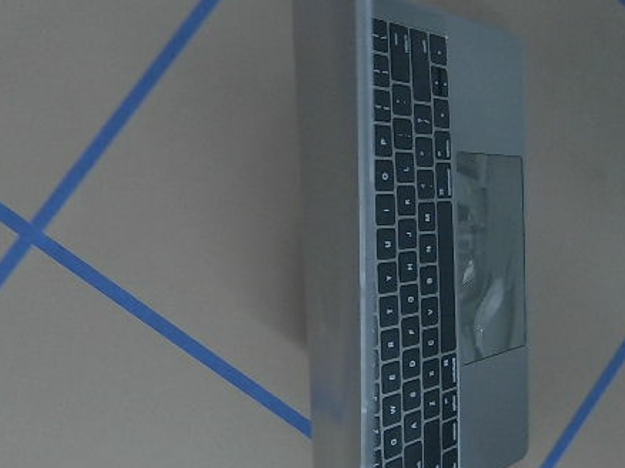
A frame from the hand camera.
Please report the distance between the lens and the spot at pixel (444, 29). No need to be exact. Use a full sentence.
From the lens, the spot at pixel (444, 29) is about 462 mm away.
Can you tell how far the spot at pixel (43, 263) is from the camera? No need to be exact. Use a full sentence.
The depth of the spot at pixel (43, 263) is 432 mm.
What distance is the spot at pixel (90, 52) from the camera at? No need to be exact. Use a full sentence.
The depth at the spot at pixel (90, 52) is 442 mm.
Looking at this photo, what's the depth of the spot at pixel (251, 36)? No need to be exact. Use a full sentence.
The camera is separated from the spot at pixel (251, 36) by 463 mm.
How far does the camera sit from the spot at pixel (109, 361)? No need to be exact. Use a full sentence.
Seen from the camera, the spot at pixel (109, 361) lies at a depth of 438 mm.
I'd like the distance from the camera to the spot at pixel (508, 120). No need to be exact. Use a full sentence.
The camera sees the spot at pixel (508, 120) at a depth of 492 mm.
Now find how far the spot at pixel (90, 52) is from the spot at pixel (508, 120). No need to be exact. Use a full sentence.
Between the spot at pixel (508, 120) and the spot at pixel (90, 52), the distance is 295 mm.
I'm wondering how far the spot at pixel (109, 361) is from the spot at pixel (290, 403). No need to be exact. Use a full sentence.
Between the spot at pixel (290, 403) and the spot at pixel (109, 361), the distance is 127 mm.
